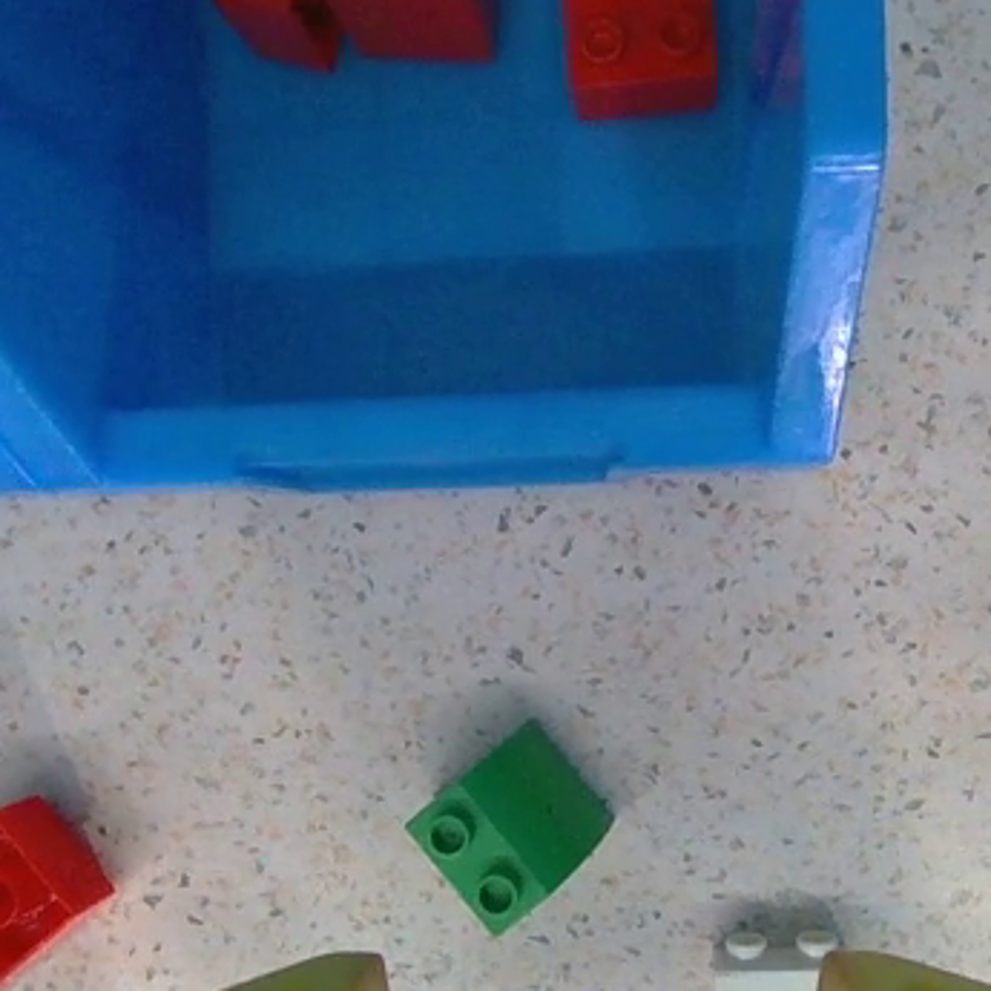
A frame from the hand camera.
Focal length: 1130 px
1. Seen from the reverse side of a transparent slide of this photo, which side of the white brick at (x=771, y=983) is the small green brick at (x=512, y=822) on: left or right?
right
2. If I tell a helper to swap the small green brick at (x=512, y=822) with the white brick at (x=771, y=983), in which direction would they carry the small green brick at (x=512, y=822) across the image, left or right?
right
